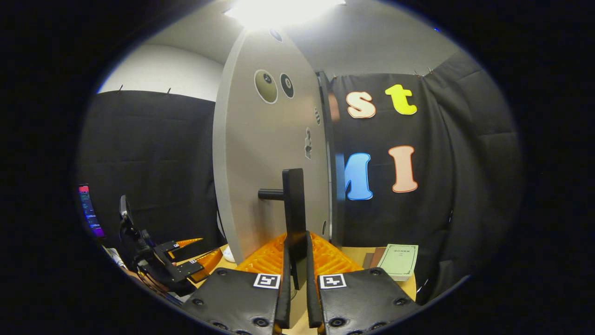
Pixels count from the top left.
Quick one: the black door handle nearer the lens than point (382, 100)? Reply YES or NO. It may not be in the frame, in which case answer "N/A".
YES
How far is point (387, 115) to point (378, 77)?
35.4 centimeters
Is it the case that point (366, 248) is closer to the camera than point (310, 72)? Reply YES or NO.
NO
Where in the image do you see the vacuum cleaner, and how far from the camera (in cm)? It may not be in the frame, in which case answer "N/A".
N/A
